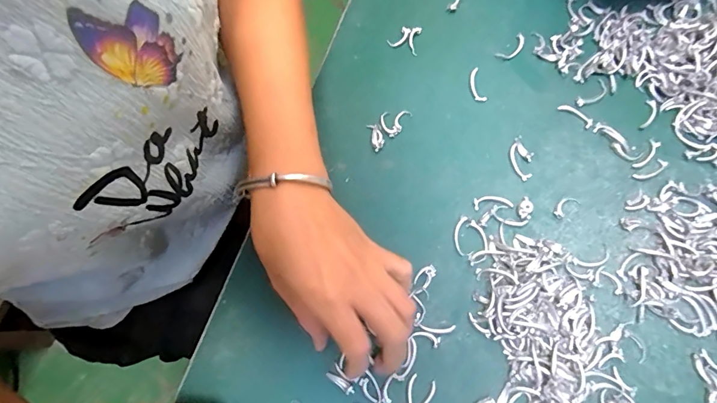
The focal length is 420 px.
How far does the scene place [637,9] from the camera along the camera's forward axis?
370 millimetres

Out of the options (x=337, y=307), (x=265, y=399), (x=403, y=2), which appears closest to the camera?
(x=337, y=307)

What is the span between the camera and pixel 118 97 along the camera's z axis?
0.198 m

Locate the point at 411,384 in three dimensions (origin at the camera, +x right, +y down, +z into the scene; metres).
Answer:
(0.037, 0.126, 0.287)

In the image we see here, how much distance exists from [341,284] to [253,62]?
0.542ft

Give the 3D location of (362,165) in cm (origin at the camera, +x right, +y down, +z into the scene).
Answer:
(0.3, -2.9, 33.1)

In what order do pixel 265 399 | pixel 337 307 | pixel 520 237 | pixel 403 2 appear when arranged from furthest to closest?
pixel 403 2
pixel 520 237
pixel 265 399
pixel 337 307

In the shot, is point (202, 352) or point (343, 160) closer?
point (202, 352)

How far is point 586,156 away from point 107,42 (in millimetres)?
336

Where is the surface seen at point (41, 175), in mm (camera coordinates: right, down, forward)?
(-140, -12, 185)

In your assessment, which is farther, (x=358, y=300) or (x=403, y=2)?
(x=403, y=2)

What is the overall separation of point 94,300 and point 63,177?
0.667 ft

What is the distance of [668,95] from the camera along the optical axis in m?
0.349

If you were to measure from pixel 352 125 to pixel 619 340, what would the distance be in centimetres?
25.3

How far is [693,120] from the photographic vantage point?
342mm

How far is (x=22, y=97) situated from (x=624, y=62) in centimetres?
41.5

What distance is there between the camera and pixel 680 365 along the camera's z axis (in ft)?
0.961

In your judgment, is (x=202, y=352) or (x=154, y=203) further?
(x=202, y=352)

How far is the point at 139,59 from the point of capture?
200 millimetres

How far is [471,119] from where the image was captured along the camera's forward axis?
1.141ft

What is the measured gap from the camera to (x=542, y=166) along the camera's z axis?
1.102 ft

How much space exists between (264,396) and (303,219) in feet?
0.428

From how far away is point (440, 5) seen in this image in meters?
0.380
